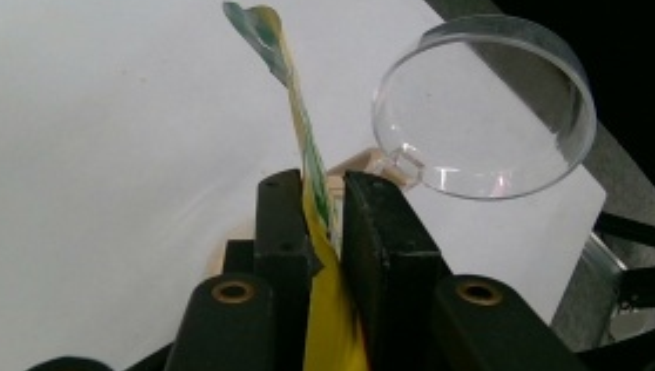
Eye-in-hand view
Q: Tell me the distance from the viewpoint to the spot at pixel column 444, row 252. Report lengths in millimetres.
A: about 367 millimetres
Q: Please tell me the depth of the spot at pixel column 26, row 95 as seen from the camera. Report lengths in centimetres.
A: about 26.1 centimetres
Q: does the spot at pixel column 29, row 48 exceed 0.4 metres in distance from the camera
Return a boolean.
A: false
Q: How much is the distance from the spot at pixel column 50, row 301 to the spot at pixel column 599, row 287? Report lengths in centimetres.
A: about 161.5 centimetres
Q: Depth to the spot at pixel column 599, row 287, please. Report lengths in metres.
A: about 1.546 metres
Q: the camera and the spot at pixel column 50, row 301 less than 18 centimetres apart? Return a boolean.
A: false
